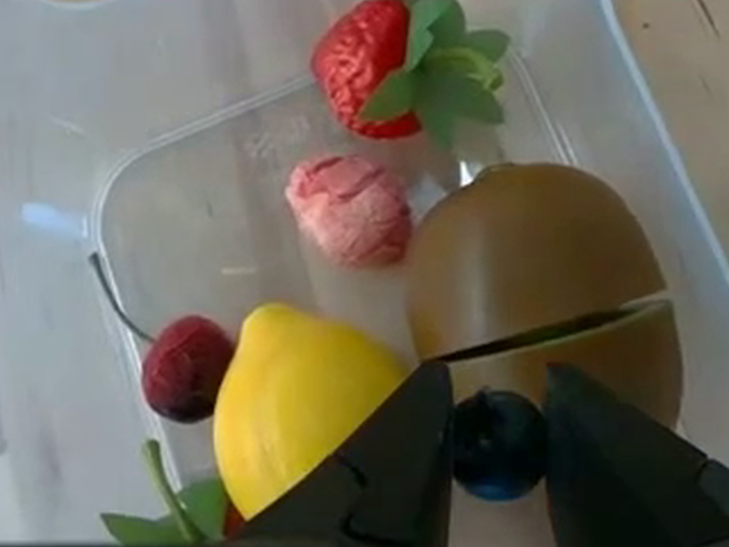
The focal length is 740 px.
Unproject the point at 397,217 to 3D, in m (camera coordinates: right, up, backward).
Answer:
(0.008, 0.012, -0.160)

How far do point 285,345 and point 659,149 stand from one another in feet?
0.329

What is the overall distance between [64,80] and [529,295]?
14.3cm

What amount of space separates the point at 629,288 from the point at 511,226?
2.4cm

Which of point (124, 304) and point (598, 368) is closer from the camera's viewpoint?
point (598, 368)

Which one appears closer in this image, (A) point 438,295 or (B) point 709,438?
(A) point 438,295

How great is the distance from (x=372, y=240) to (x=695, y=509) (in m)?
0.104

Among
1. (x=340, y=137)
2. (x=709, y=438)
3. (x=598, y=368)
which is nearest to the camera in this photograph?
(x=598, y=368)

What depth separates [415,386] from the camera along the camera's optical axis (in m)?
0.095

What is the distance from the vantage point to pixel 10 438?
19.4 cm

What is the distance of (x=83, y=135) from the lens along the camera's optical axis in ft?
0.658

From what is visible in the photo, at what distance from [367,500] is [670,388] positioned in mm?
84

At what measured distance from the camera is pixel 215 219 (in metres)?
0.191

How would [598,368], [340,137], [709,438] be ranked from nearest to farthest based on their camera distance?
[598,368], [709,438], [340,137]

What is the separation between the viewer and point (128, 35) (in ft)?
0.662

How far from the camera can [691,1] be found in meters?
0.175

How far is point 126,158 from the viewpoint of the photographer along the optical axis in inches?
7.77

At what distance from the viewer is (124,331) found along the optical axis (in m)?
0.192

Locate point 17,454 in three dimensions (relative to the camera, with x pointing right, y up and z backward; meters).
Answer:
(-0.086, -0.045, -0.193)

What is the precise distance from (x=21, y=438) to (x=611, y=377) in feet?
0.484

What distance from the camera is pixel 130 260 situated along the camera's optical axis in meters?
0.194

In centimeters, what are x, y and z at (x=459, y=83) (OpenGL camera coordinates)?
(2.0, 4.1, -15.6)
